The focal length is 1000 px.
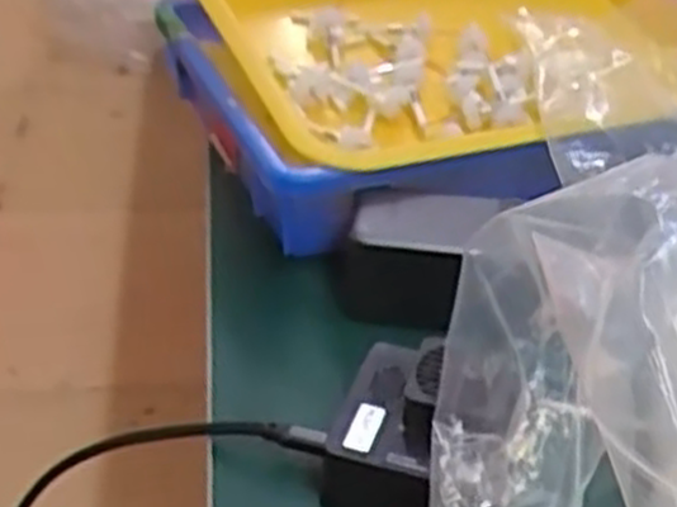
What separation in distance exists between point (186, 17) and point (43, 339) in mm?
1370

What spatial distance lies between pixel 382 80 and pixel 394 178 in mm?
103

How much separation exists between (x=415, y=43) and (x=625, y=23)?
12.8cm

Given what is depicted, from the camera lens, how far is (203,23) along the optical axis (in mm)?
660

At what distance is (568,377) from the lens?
0.38 m

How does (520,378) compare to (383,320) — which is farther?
(383,320)

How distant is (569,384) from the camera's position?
37.6 cm

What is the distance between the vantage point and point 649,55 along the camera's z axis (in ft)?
1.91

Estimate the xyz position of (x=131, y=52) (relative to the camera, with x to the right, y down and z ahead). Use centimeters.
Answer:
(-47.7, -46.4, 234.1)

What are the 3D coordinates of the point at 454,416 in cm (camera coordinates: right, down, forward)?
(4.5, 6.3, 38.1)

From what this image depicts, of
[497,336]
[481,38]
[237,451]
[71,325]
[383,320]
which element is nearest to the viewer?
[497,336]

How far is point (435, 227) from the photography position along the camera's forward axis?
48.3 centimetres

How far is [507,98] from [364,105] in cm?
8.5

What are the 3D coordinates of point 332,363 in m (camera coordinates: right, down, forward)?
(-0.003, 0.055, 0.505)

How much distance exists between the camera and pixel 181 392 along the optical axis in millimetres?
1468

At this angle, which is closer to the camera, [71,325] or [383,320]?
[383,320]

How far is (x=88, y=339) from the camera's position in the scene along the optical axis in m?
1.90

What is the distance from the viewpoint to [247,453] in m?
0.43

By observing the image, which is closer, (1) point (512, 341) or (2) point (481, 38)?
(1) point (512, 341)

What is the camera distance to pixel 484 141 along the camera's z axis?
534 millimetres

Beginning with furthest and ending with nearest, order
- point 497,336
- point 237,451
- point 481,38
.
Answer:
point 481,38 → point 237,451 → point 497,336

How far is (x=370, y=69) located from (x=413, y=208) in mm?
124

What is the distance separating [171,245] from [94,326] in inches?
9.98
